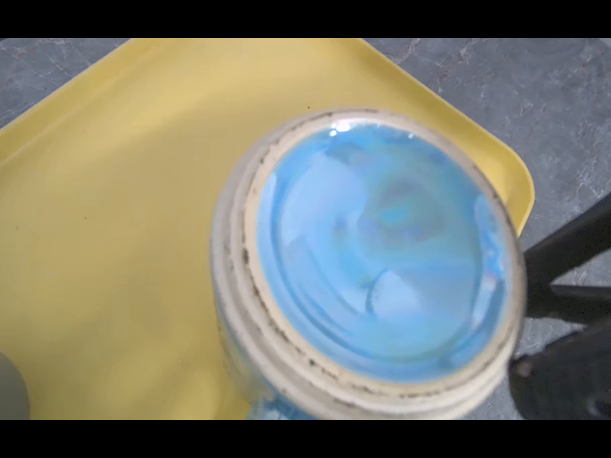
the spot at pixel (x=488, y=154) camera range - 26.3 centimeters
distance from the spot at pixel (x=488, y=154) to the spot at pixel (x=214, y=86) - 20.1 centimeters
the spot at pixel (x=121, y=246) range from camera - 18.1 centimeters
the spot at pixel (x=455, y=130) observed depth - 26.7 centimeters
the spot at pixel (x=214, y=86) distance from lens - 23.9 centimeters
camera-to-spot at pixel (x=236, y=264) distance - 7.3 centimeters
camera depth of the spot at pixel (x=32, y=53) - 22.4 centimeters
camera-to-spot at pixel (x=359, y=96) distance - 26.5 centimeters
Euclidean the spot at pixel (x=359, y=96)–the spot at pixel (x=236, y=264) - 22.1 centimeters
